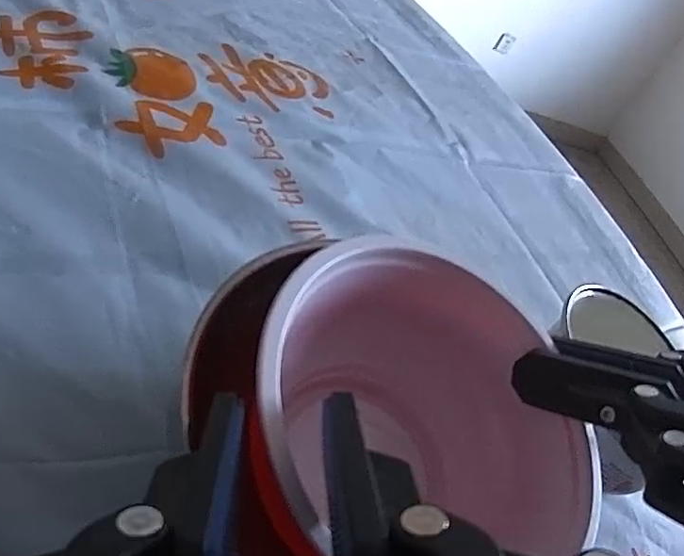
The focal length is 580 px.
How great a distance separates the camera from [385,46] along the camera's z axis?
49.9 centimetres

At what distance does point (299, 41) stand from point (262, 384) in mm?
365

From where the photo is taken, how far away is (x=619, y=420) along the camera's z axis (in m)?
0.151

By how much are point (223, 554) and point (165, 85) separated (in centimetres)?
28.4

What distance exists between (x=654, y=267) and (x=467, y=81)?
2.564 m

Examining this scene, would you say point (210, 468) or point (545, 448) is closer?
point (210, 468)

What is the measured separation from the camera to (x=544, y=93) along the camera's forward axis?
2.725 m

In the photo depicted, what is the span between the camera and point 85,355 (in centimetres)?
18.0

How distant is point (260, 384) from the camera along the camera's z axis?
11.9 centimetres

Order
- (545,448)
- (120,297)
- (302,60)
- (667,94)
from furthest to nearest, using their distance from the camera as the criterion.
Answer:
1. (667,94)
2. (302,60)
3. (120,297)
4. (545,448)

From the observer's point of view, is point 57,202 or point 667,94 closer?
point 57,202

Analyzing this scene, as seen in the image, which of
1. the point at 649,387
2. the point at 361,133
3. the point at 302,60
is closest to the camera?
the point at 649,387

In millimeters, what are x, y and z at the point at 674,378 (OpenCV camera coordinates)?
(106, 32, 160)

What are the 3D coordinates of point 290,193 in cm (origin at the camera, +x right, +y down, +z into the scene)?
(-2.6, -4.3, 28.8)

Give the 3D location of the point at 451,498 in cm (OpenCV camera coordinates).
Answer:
(3.8, 7.5, 18.5)

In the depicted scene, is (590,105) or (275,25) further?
(590,105)

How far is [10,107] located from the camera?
0.776ft

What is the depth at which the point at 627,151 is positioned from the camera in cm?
311.5

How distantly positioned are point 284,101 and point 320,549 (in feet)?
0.970

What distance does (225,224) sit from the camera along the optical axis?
9.93 inches

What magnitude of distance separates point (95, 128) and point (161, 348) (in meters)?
0.125

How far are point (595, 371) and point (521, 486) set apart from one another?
0.146 ft

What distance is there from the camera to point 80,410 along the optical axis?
0.167 metres
